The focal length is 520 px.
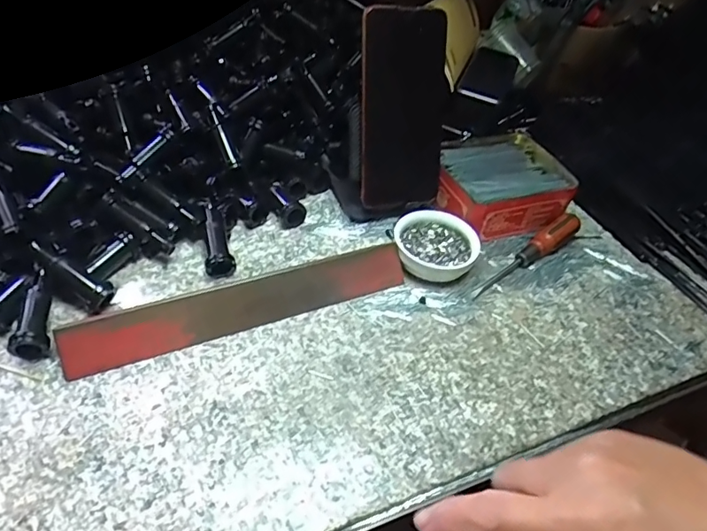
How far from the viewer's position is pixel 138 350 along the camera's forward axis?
1.173ft

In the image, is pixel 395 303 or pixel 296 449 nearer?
pixel 296 449

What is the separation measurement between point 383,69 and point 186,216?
0.683 ft

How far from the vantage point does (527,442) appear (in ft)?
1.16

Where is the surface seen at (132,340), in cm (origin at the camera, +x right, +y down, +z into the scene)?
(-15.1, 5.1, 35.4)

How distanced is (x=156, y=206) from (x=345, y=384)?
217mm

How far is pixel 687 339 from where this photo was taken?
43.9 centimetres

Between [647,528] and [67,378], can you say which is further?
[67,378]

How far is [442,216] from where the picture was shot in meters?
0.48

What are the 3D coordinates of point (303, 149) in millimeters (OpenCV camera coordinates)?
(-48, -112, 501)

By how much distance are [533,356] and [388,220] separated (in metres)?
0.18

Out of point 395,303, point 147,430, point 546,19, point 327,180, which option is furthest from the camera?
point 546,19

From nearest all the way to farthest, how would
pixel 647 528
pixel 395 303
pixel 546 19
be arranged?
pixel 647 528 < pixel 395 303 < pixel 546 19

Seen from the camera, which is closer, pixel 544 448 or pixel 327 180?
pixel 544 448

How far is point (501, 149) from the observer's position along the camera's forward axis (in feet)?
1.81

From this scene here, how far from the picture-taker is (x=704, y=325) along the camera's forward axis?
1.489ft

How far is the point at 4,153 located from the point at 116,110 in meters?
0.10

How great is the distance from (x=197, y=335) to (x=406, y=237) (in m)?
0.20

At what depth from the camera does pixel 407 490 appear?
12.58 inches

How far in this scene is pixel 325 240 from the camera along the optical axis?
473 mm

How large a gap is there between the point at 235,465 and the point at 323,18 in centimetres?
51.0

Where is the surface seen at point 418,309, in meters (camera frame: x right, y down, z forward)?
(0.053, 0.036, 0.425)

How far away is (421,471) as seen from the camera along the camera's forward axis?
330mm
